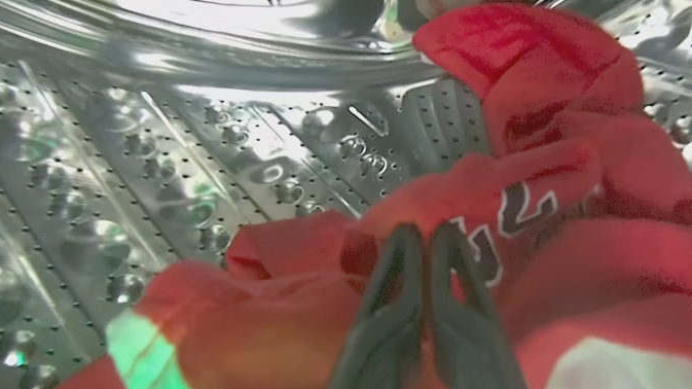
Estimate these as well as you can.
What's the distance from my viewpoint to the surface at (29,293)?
209 mm
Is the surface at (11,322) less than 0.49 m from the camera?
yes
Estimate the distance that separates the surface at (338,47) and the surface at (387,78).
38 mm
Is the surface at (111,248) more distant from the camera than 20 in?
no
